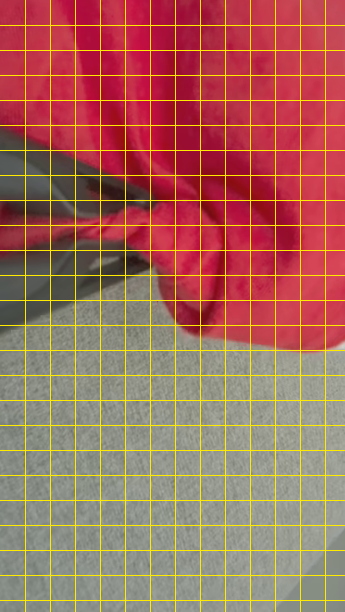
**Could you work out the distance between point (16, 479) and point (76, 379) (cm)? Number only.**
3.4

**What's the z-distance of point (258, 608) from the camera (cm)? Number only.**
24.0

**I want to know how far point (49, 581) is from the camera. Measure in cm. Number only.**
16.6

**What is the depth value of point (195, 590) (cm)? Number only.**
20.9

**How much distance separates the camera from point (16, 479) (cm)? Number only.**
15.1

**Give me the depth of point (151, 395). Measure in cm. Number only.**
17.2

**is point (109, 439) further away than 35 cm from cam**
nope

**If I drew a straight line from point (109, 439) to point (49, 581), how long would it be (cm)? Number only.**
4.7

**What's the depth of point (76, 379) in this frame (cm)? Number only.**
15.4

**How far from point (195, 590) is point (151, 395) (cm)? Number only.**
9.3

